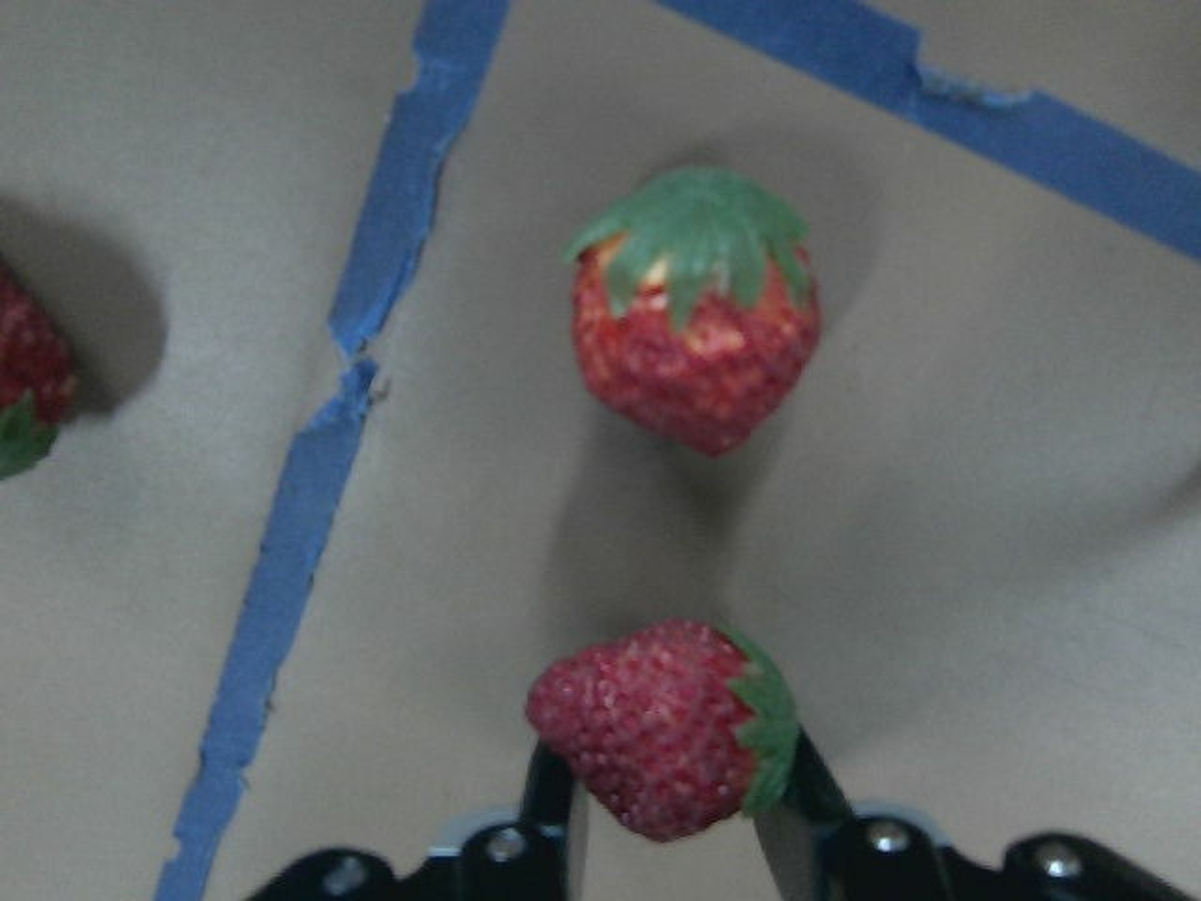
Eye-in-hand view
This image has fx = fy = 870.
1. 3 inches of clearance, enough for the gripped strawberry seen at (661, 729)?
yes
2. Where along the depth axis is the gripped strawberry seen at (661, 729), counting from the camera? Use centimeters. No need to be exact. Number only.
12
